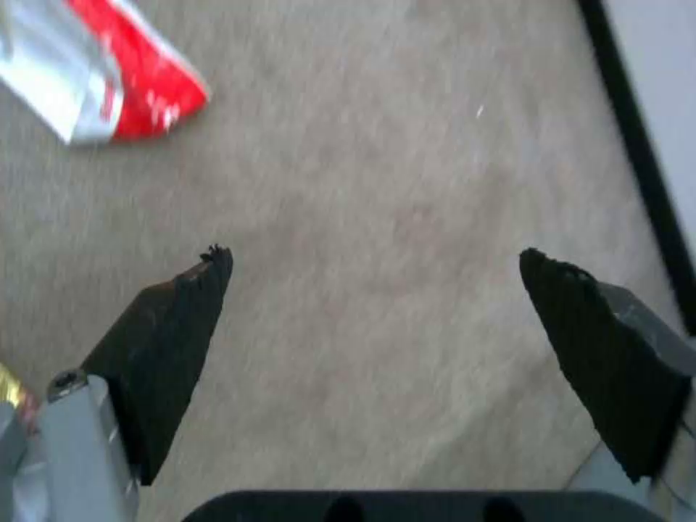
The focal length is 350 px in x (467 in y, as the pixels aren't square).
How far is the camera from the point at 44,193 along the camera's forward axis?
0.843 ft

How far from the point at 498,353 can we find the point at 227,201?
13.88 inches

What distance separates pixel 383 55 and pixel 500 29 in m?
0.29

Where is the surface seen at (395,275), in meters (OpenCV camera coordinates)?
(0.052, 0.011, 0.397)

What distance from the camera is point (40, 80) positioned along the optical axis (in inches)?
10.38

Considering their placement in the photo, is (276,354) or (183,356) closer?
(183,356)

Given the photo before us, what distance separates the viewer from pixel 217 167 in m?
0.32

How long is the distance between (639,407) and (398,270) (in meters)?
0.32

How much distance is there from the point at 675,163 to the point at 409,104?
644 mm

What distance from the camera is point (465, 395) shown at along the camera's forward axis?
1.352ft

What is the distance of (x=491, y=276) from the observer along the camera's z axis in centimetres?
47.5

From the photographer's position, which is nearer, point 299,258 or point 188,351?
point 188,351

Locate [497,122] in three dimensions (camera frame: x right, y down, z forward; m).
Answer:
(0.234, -0.165, 0.555)

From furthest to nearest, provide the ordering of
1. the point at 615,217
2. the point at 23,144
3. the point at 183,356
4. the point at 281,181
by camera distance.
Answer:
the point at 615,217 > the point at 281,181 > the point at 23,144 > the point at 183,356

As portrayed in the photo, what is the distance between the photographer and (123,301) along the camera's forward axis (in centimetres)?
26.6

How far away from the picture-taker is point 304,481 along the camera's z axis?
0.31 m

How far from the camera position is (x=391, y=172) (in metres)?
0.42

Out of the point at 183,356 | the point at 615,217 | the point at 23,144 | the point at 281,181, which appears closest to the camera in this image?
the point at 183,356

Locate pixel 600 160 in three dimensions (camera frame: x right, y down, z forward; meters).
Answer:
(0.505, -0.154, 0.706)

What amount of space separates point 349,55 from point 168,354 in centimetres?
40.1

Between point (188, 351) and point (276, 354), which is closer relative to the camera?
point (188, 351)

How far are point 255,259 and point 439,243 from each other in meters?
0.23

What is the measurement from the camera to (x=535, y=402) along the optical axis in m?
0.47
